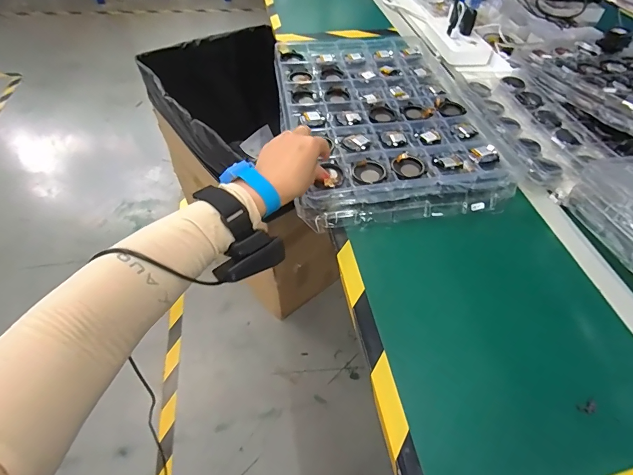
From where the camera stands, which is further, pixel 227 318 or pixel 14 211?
pixel 14 211

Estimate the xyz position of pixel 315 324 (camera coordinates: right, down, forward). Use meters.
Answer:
(0.000, 0.276, 1.177)

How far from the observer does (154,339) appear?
3.854ft

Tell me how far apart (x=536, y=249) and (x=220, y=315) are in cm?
102.7

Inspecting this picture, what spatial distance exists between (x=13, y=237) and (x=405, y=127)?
1.670 meters

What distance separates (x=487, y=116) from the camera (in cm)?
59.7

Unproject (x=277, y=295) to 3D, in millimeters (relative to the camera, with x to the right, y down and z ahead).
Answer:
(-108, 169, 1082)

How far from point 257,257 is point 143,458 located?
929 mm

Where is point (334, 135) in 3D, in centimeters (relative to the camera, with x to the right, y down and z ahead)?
(3.0, -15.4, 55.2)

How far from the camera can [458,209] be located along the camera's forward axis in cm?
48.6

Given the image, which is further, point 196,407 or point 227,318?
point 227,318

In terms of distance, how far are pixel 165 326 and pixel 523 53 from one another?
47.69 inches

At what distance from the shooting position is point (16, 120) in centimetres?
198.7

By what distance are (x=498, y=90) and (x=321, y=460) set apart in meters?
0.984

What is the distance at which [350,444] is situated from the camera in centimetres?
99.9

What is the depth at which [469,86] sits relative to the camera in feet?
2.184

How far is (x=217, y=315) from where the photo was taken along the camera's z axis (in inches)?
49.75

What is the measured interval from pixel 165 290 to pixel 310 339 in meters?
0.898

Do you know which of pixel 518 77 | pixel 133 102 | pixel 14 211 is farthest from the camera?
pixel 133 102

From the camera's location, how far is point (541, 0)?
3.140ft

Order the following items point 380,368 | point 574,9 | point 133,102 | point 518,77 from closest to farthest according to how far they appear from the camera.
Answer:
1. point 380,368
2. point 518,77
3. point 574,9
4. point 133,102

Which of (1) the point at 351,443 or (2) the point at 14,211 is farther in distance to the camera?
(2) the point at 14,211

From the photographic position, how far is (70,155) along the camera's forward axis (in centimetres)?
189.6
